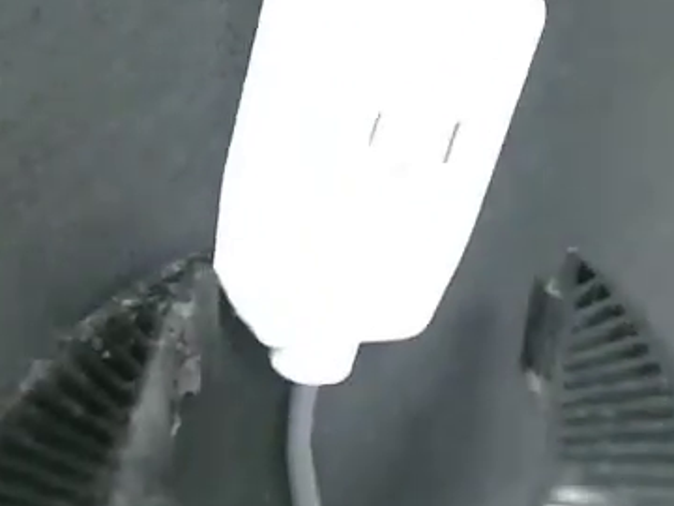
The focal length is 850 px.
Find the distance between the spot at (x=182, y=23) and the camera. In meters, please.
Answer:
0.112 m
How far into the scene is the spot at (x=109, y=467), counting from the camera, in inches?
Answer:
3.7 in
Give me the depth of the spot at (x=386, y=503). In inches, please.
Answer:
6.3 in
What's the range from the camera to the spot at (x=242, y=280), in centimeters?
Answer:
13.1 cm
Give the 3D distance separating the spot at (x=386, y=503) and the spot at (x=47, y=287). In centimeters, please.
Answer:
7.6 cm
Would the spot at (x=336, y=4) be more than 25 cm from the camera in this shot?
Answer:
no
